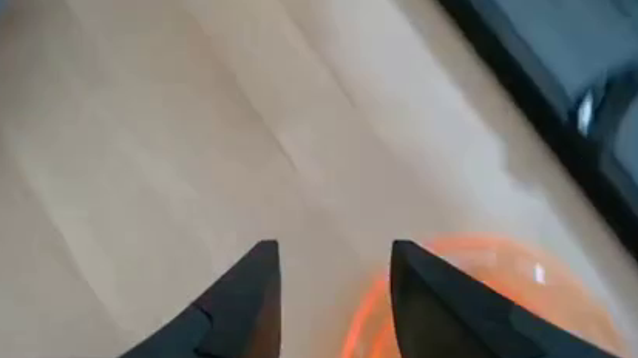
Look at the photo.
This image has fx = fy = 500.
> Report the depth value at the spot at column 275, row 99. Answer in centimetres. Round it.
23 centimetres
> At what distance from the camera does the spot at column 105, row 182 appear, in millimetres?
181 millimetres
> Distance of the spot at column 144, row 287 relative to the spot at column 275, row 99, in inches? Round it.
4 inches
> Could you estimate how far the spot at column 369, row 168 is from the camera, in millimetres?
238 millimetres
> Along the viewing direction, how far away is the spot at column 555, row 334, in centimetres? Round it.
7 centimetres
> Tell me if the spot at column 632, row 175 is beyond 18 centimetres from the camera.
yes
